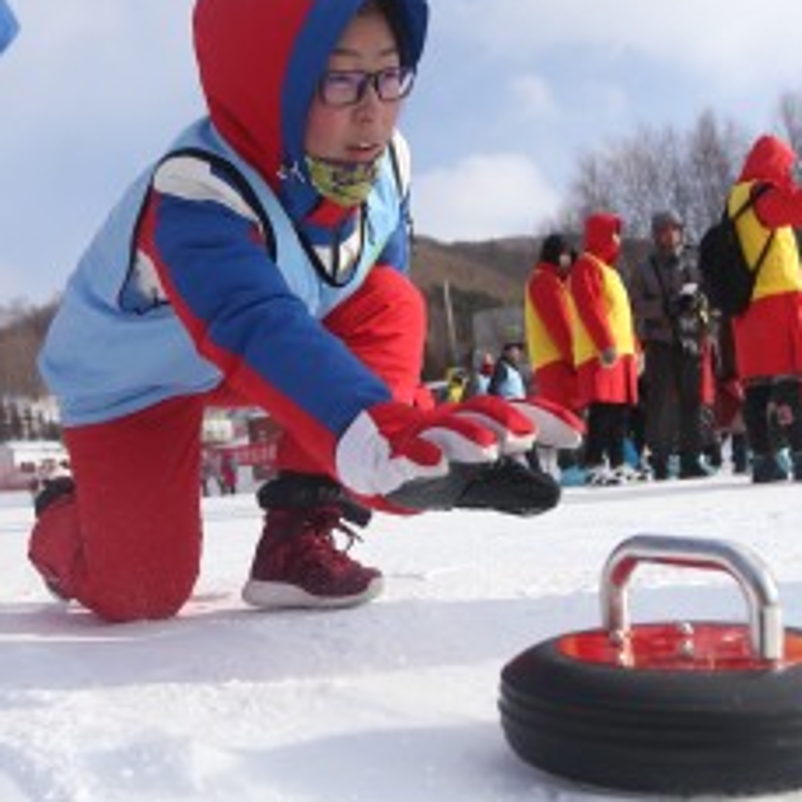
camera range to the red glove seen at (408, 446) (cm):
151.2
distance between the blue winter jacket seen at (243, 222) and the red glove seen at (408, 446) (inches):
14.8
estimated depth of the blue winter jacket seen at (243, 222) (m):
1.667
